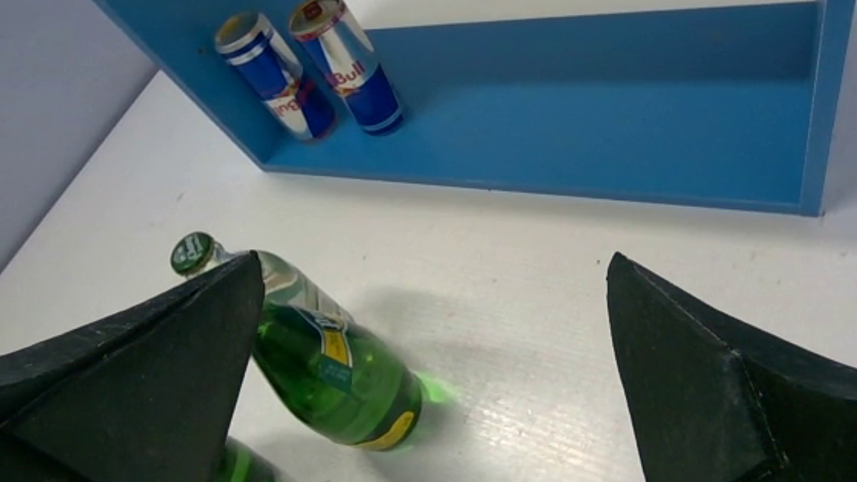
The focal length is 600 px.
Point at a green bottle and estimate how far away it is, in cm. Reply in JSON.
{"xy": [340, 380], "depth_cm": 34.5}
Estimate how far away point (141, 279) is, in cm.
61.1
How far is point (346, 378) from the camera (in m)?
0.348
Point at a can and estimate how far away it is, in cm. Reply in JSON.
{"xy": [323, 23], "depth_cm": 48.7}
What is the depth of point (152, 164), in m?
0.728
